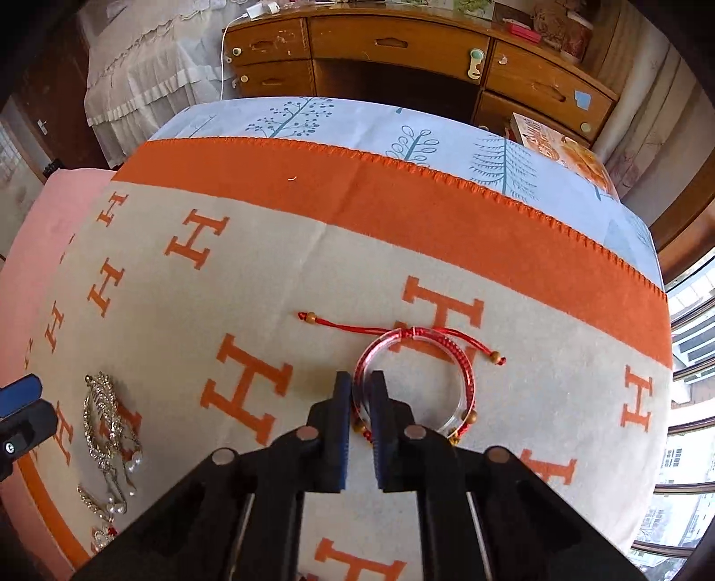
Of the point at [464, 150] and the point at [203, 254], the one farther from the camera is the point at [464, 150].
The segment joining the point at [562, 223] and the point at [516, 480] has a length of 19.4 cm.
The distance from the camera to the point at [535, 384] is 12.3 cm.
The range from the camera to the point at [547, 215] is 16.4 cm.
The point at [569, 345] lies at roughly 12.9 cm from the camera.
